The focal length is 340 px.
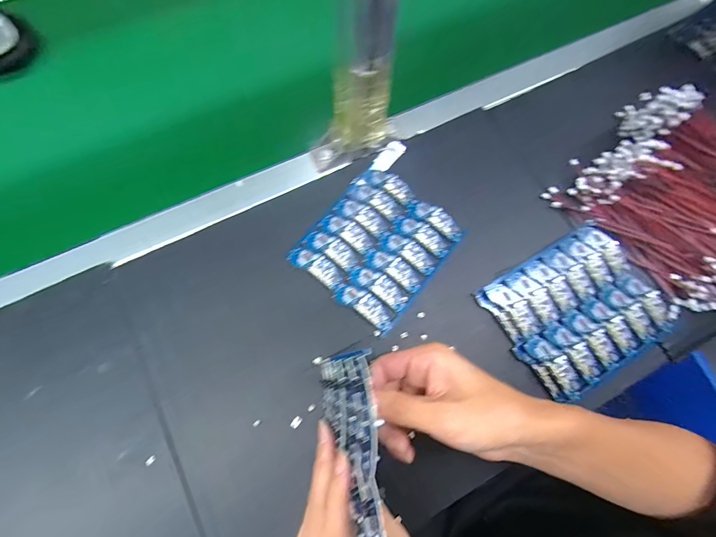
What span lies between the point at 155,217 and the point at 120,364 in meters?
0.16

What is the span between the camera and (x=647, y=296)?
1.202 feet

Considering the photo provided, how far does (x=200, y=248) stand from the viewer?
1.300 feet

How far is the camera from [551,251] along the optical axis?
0.39m

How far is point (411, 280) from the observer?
375 millimetres

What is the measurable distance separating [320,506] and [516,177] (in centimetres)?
40.8

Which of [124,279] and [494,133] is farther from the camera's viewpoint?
[494,133]

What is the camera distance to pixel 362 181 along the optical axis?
407 millimetres

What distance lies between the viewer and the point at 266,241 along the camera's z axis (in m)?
0.42

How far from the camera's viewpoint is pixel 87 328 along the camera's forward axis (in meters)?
0.36

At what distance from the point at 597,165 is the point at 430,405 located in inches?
14.77

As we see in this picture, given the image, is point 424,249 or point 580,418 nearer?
point 580,418

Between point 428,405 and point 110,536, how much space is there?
323 millimetres

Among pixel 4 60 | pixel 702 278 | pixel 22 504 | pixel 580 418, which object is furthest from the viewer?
pixel 4 60

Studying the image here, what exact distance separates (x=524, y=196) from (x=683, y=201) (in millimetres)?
162

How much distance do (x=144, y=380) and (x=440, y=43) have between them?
1283 millimetres

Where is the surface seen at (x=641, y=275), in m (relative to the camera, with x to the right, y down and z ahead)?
(0.316, 0.008, 0.383)

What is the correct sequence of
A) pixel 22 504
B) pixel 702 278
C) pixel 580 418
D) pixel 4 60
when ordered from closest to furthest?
1. pixel 580 418
2. pixel 22 504
3. pixel 702 278
4. pixel 4 60

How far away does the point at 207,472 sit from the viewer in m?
0.33

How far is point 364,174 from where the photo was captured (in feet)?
1.33

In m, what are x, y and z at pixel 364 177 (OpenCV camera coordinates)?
(0.008, -0.107, 0.408)

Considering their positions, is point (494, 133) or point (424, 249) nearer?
point (424, 249)

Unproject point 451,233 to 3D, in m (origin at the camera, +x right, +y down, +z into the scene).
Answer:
(0.106, -0.040, 0.391)
